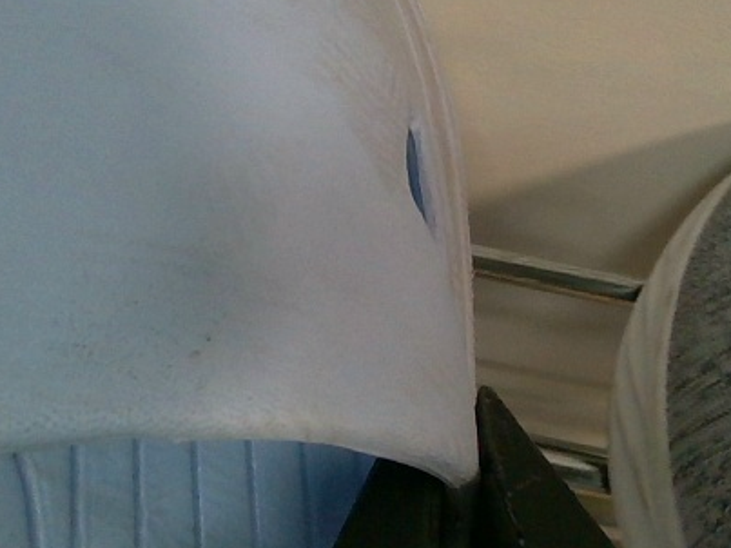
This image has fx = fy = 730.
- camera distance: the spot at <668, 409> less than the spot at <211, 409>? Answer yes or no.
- No
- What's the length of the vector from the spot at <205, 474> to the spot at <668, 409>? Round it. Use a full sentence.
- The actual distance between the spot at <205, 474> and the spot at <668, 409> is close to 11 cm.
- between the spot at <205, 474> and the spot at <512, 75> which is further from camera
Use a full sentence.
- For the spot at <205, 474> versus the spot at <512, 75>, the deeper object is the spot at <512, 75>.
